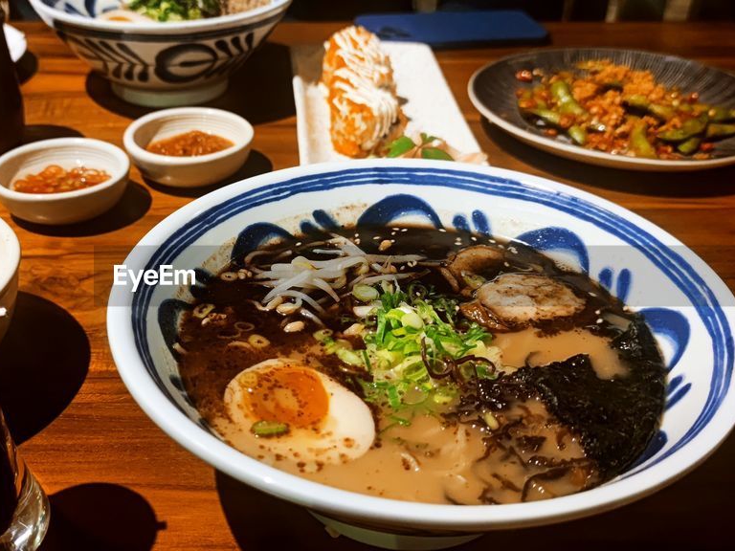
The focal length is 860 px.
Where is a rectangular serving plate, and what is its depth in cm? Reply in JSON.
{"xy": [410, 91], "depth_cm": 61.2}
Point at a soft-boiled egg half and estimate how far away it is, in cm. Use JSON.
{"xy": [295, 416], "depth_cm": 30.8}
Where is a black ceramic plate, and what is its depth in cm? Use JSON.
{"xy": [665, 73], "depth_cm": 63.3}
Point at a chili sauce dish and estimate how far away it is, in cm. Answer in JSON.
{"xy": [59, 180], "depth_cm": 48.3}
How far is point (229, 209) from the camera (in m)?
0.351
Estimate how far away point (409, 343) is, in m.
0.327
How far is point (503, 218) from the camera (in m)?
0.375
